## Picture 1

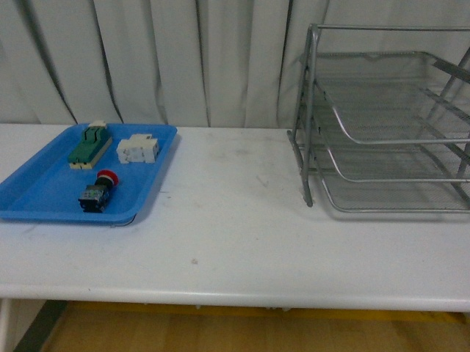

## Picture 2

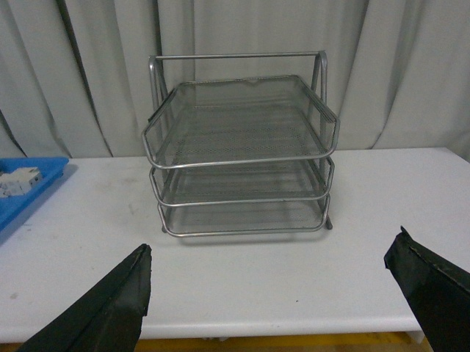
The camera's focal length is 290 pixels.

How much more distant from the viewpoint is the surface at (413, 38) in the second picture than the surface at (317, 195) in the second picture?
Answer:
Roughly 15.1 cm.
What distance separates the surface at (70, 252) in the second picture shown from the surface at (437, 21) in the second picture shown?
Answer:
Roughly 80.8 cm.
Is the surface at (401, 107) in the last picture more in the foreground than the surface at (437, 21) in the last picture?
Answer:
No.
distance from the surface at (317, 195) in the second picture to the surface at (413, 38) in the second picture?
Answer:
Roughly 42.6 cm.
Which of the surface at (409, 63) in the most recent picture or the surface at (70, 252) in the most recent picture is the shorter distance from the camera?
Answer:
The surface at (70, 252) in the most recent picture.
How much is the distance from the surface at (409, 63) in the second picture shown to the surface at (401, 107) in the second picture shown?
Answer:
Roughly 10.0 cm.
